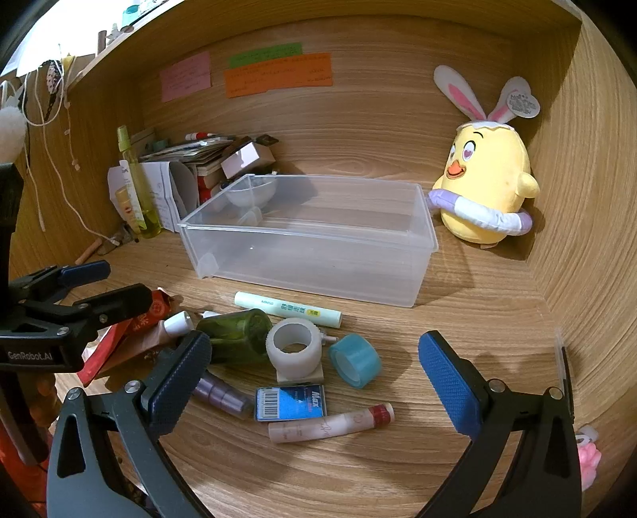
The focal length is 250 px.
Taking the white tape roll at pixel (293, 365) as the reference point, is the yellow plush chick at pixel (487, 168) to the right or to the left in the picture? right
In the wrist camera image, does the yellow plush chick need to be moved right or left to be at the small blue box at pixel (299, 401)? left
is the green bottle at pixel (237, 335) left or right of the blue tape roll at pixel (354, 358) in this picture? left
Check this for me: is the white tape roll at pixel (293, 365) wider than 1 inch? Yes.
